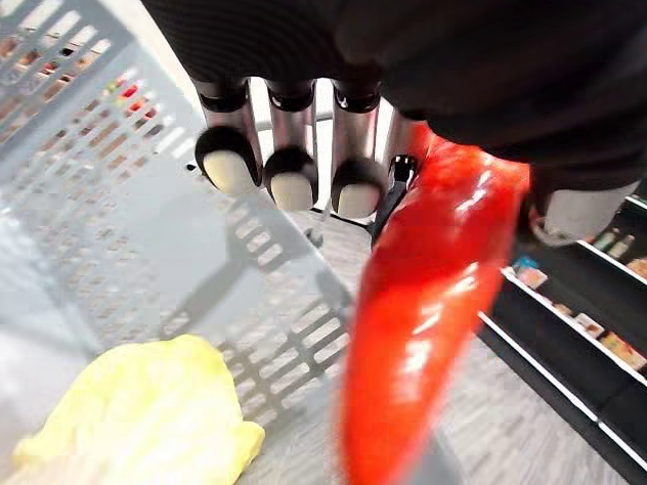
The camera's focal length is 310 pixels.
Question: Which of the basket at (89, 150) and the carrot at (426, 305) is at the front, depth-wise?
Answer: the carrot

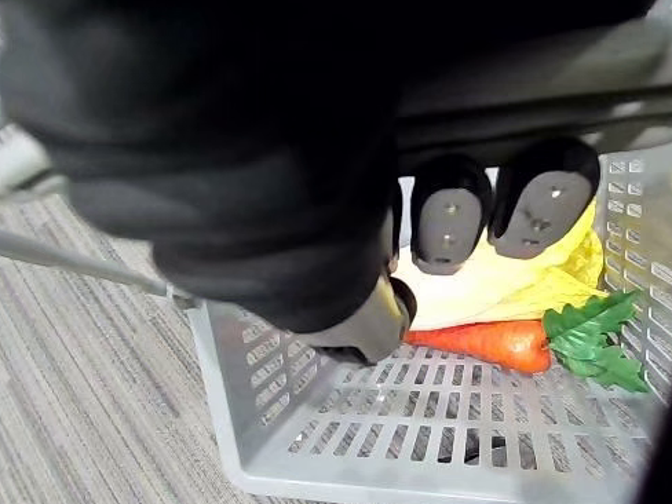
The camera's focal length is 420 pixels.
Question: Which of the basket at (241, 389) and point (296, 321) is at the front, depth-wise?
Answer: point (296, 321)

